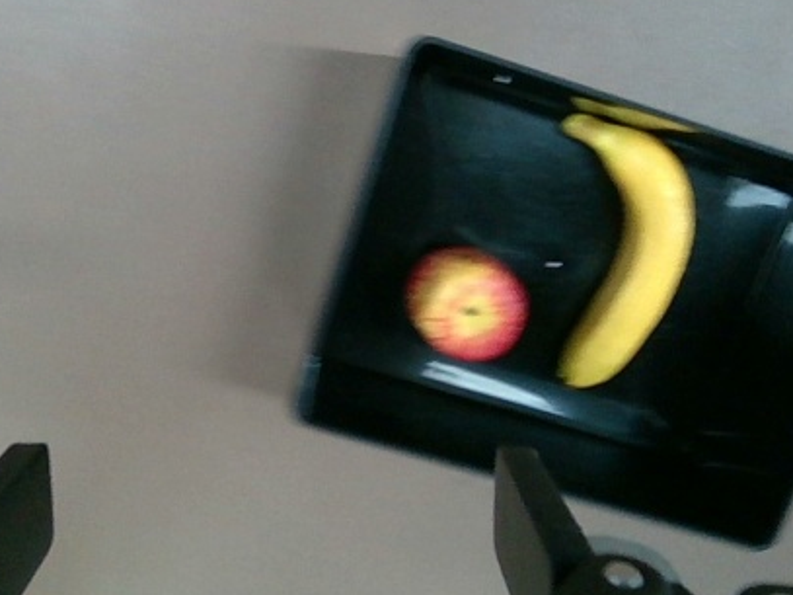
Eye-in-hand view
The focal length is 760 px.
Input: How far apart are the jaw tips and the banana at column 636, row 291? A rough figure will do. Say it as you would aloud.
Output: Forty-one centimetres.
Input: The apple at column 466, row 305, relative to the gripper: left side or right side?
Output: Right.
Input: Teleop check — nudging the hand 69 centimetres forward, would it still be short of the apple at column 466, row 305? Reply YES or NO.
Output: NO.
